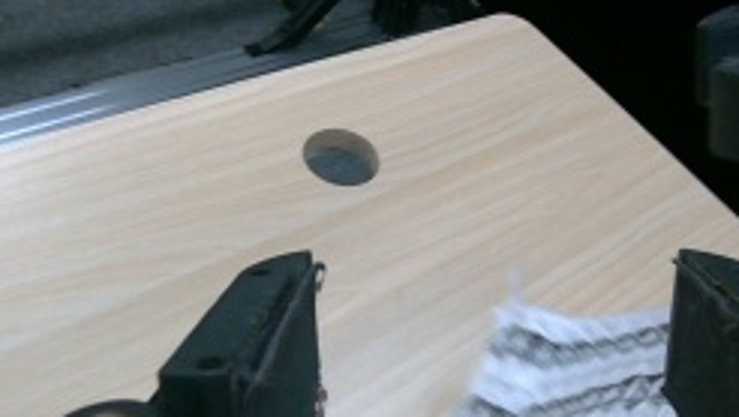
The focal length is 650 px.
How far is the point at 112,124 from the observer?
15.92 inches

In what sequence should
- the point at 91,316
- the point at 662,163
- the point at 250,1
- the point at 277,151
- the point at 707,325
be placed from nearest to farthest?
1. the point at 707,325
2. the point at 91,316
3. the point at 277,151
4. the point at 662,163
5. the point at 250,1

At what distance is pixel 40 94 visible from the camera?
1230 mm

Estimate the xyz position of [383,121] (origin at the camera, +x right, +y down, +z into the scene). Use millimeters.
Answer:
(11, -59, 455)

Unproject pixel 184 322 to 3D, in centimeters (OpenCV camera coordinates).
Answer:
(-9.0, 5.7, 33.3)

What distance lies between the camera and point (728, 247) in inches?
17.82

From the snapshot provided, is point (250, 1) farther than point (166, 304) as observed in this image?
Yes

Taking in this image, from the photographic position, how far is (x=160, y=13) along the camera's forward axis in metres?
1.424

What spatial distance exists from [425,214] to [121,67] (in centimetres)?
106.6

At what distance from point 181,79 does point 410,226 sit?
3.363 ft

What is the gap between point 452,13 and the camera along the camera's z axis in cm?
143.1

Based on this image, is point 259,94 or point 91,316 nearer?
point 91,316

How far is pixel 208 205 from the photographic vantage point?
0.381 meters

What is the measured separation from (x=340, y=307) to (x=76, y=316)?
0.127 metres

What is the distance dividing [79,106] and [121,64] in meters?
0.137

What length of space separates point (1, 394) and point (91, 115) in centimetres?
100.4

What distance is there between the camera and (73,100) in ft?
4.033

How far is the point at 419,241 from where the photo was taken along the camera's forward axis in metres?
0.396

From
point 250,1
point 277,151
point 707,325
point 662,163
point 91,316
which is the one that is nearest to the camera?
point 707,325

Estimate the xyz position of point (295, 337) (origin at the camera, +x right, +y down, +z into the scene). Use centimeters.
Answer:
(-0.9, 1.7, 8.5)

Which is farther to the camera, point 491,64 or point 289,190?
point 491,64

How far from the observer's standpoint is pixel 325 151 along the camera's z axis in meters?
0.430

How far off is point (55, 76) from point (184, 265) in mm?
1057
